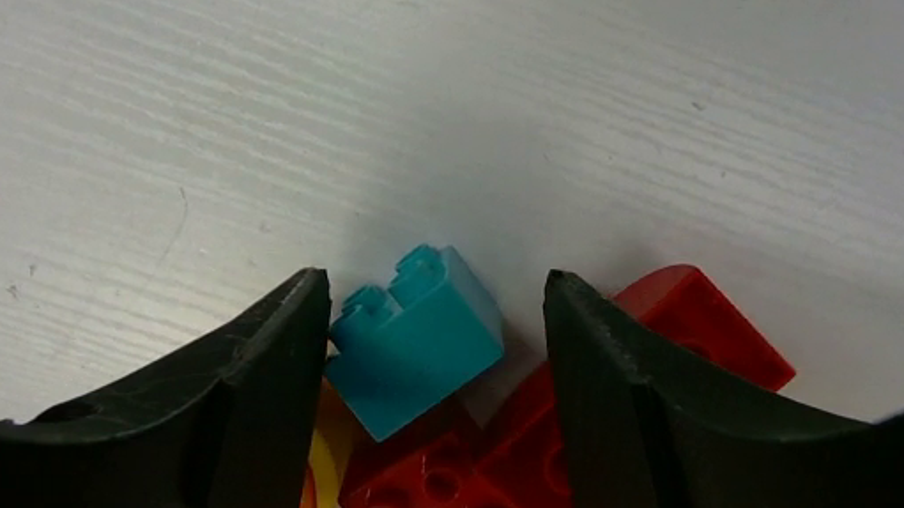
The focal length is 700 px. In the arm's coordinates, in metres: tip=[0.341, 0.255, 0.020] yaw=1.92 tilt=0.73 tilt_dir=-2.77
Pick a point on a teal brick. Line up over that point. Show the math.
Teal brick: at (413, 337)
Spot straight below the gripper: (434, 285)
Offset right in the picture ≈ -0.004 m
Offset up in the picture ≈ -0.007 m
Picture right, in the arm's axes = (cos(yaw), sin(yaw)) = (cos(1.92), sin(1.92)) = (-0.342, 0.940)
Picture up, in the arm's axes = (-sin(yaw), cos(yaw)) = (-0.940, -0.342)
Move = offset right · picture right + offset up · picture up = -0.004 · (-0.342, 0.940) + (-0.007) · (-0.940, -0.342) = (0.008, -0.001) m
Goal = tip + move = (0.341, 0.255) + (0.008, -0.001) = (0.349, 0.254) m
Length of the move = √(0.008² + (-0.001)²) = 0.008 m
Lined up already (within 0.02 m)? 0.008 < 0.02, so yes
